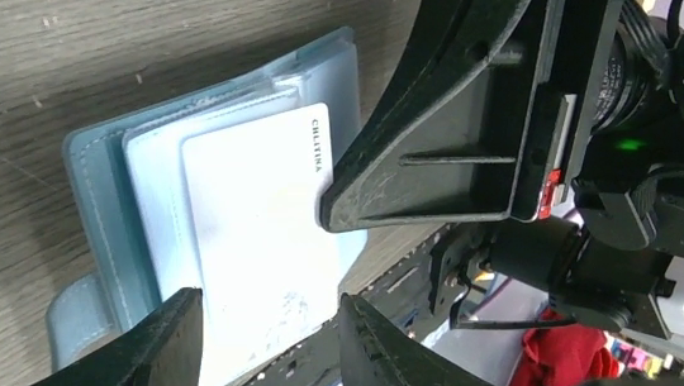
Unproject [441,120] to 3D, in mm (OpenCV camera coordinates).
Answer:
(35, -26, 205)

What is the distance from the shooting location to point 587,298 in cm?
41.5

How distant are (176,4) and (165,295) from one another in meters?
0.094

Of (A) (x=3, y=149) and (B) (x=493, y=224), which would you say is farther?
(B) (x=493, y=224)

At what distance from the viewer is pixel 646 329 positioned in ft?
1.341

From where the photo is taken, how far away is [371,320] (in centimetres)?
11.4

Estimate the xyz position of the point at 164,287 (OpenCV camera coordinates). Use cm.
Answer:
(-5.5, 2.9, 16.2)

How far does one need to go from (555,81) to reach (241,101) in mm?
122

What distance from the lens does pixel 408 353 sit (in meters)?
0.095

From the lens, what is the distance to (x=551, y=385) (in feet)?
2.625

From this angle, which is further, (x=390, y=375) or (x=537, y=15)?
(x=537, y=15)

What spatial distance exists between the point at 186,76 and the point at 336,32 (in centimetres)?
7.4

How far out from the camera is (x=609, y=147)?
30.0 centimetres

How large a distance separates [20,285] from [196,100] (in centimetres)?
8.1

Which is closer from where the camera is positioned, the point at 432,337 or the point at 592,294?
the point at 592,294

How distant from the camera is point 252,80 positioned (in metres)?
0.180

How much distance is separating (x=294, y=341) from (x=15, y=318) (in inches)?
3.83

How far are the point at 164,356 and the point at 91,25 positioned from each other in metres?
0.109

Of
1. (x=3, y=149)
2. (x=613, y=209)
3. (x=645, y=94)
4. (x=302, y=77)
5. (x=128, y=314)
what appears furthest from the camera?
(x=613, y=209)

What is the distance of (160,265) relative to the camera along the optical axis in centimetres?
15.9

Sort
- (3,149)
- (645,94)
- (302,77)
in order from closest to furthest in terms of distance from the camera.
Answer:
1. (3,149)
2. (302,77)
3. (645,94)

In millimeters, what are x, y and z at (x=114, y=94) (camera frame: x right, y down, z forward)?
(-72, -31, 169)

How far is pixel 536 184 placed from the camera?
217mm
